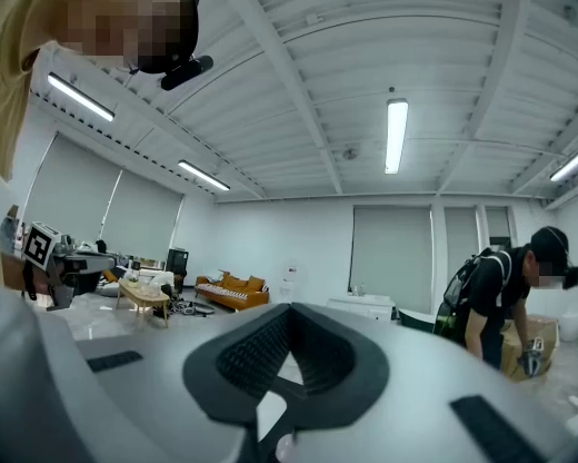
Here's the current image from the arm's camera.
> How far is the point at (298, 199) from me, looking through this camera? Measure in feet. Digits only.
11.5
> Give me the depth of the point at (416, 171). Measure in feet. Digits only.
6.9
> What's the distance to the point at (315, 245) from the camera position? Measure in feet. Digits only.
10.3
